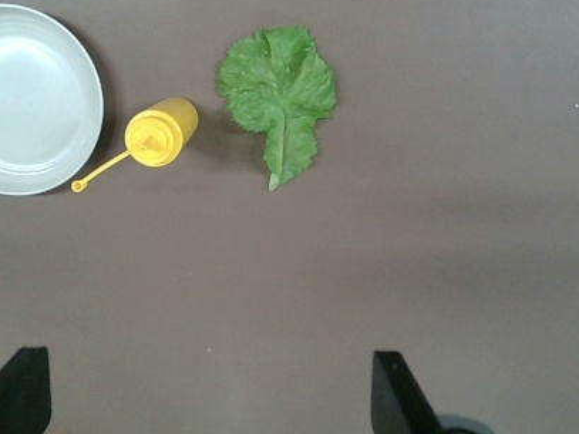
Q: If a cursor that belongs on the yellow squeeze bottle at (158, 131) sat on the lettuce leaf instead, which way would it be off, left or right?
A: right
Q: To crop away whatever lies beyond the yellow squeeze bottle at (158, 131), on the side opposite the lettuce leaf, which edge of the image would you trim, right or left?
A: left
